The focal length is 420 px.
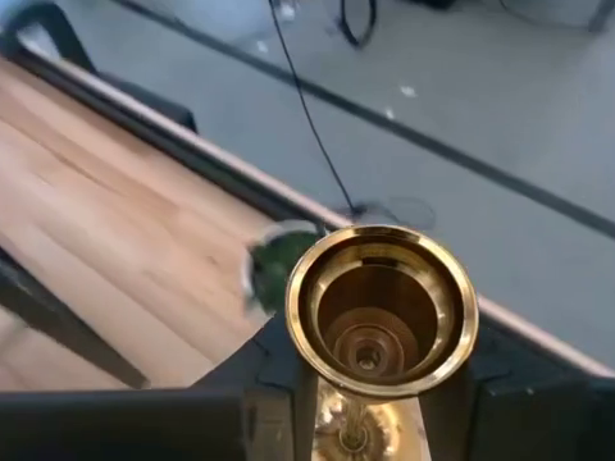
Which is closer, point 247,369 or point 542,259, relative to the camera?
point 247,369

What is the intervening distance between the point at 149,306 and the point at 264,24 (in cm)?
208.0

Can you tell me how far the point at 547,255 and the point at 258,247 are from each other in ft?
4.439

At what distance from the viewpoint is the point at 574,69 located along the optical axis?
1.874 meters

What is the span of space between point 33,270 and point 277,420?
0.400 metres

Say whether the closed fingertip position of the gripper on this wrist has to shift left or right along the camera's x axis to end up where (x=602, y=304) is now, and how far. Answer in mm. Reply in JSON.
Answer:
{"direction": "right", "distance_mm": 909}

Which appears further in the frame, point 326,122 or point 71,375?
point 326,122

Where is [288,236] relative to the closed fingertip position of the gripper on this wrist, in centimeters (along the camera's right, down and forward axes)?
(-2.7, -1.5, 17.7)

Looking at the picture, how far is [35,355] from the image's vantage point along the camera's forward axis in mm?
328

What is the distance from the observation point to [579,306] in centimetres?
124.6

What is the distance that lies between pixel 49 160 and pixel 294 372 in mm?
475

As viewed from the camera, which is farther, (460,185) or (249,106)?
(249,106)

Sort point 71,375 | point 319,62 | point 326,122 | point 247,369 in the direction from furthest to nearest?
point 319,62 > point 326,122 > point 71,375 > point 247,369

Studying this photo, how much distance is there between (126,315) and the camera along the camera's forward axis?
34.6 cm

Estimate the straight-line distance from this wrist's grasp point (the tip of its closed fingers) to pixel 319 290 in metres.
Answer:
0.028

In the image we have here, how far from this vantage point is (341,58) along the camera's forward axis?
194.1 centimetres

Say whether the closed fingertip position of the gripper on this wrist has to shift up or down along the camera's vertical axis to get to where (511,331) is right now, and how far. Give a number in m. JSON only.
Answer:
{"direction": "down", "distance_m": 0.060}

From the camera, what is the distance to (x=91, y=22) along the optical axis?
217.3cm

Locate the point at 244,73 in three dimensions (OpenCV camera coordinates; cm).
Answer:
(-28.5, -71.2, 189.3)

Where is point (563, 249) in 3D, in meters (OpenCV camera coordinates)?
(0.866, 0.063, 1.359)

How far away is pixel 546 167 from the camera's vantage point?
1.556 m

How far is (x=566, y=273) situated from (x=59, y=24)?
145.6 centimetres

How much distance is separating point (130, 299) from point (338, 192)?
1189 millimetres

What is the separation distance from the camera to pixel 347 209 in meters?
1.463

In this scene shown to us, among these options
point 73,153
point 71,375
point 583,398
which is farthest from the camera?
point 73,153

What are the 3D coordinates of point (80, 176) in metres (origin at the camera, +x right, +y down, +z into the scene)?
(-0.231, -0.056, 0.430)

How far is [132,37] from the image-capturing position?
6.833 ft
